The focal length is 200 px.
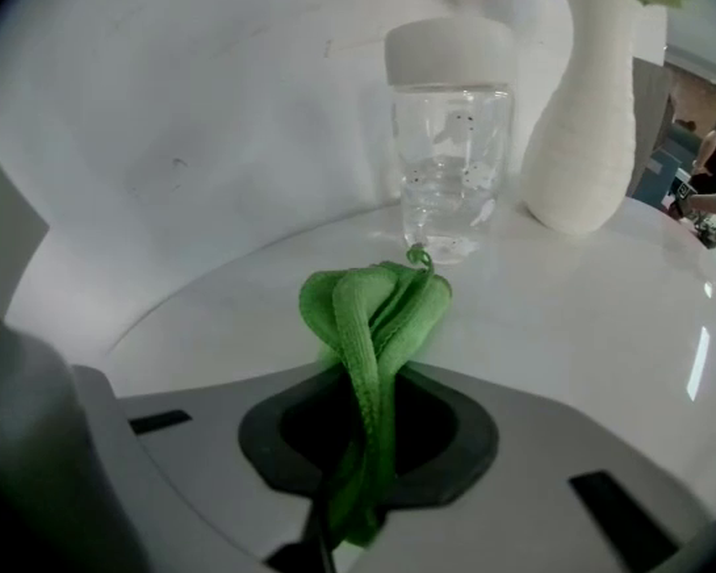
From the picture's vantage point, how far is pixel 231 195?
0.17m

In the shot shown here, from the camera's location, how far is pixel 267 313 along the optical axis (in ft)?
0.56

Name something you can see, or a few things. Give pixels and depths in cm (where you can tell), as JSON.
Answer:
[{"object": "white lid", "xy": [451, 54]}, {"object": "green cloth", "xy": [376, 317], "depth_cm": 10.2}]

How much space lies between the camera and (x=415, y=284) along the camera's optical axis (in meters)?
0.11

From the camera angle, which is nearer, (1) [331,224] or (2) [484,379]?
(2) [484,379]

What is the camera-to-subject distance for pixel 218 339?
16.7cm

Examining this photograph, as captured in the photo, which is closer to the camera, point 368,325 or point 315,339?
point 368,325

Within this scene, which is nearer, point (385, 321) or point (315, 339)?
point (385, 321)

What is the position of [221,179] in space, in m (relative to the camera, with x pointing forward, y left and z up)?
(0.155, 0.133, 0.097)

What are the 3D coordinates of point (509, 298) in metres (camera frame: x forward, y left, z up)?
(0.121, -0.107, -0.012)

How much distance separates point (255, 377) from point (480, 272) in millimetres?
193

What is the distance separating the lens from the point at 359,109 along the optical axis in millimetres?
142

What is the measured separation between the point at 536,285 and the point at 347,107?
22.1 cm

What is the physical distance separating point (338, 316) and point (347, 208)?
0.17m

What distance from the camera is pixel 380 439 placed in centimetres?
8.4

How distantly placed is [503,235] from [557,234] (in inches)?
2.30

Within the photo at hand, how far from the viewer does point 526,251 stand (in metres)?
0.13

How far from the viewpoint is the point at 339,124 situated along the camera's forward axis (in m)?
0.15
